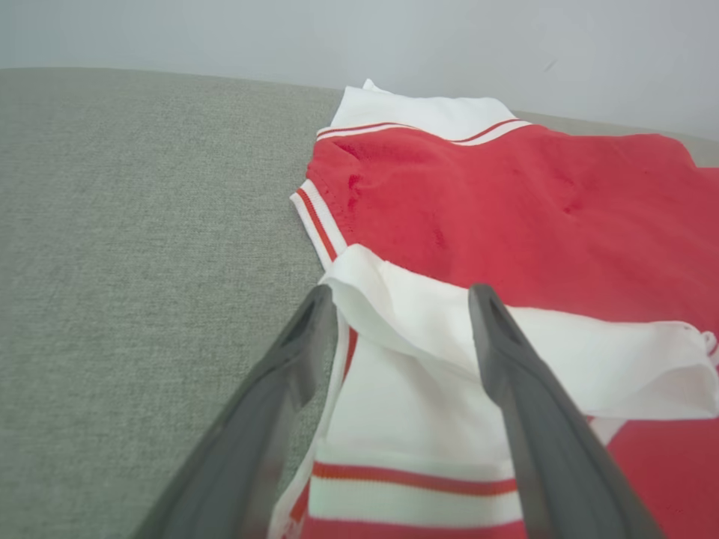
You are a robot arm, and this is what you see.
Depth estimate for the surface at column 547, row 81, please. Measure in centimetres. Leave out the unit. 47
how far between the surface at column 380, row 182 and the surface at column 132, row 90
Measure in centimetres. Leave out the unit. 20
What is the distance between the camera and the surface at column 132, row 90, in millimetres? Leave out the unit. 265
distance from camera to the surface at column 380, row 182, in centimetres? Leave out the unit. 19
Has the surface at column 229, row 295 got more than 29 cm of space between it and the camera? No.
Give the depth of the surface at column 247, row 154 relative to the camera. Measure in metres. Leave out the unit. 0.22
